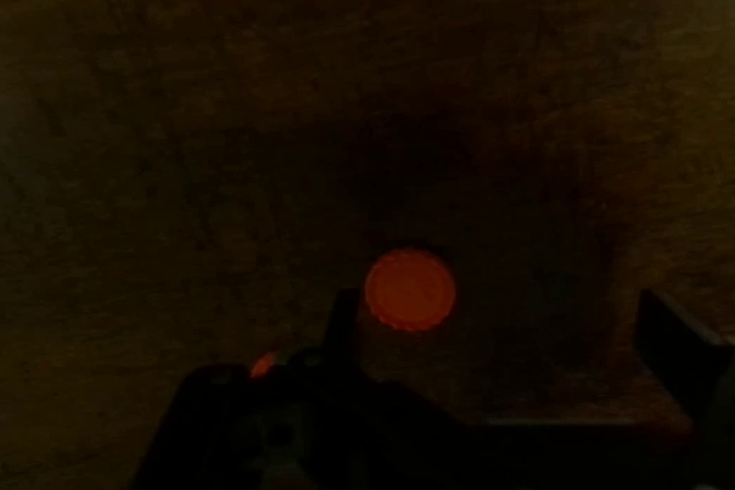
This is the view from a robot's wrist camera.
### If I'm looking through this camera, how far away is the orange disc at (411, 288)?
0.172 meters from the camera.

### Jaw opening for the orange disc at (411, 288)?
That'd be about 0.030 meters.

